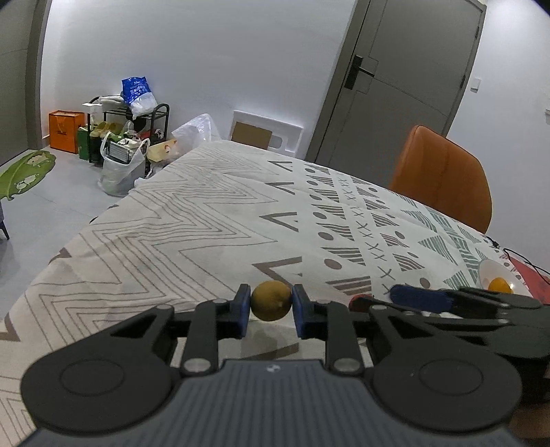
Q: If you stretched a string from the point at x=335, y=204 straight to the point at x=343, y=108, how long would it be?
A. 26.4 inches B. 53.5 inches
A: B
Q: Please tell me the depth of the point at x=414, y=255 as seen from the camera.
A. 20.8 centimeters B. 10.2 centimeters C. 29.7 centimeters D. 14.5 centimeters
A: C
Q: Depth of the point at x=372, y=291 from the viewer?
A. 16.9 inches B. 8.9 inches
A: B
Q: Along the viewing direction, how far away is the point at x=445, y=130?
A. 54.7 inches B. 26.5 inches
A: A
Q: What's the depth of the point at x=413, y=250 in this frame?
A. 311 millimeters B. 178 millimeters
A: A
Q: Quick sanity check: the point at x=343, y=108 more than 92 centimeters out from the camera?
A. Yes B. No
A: A
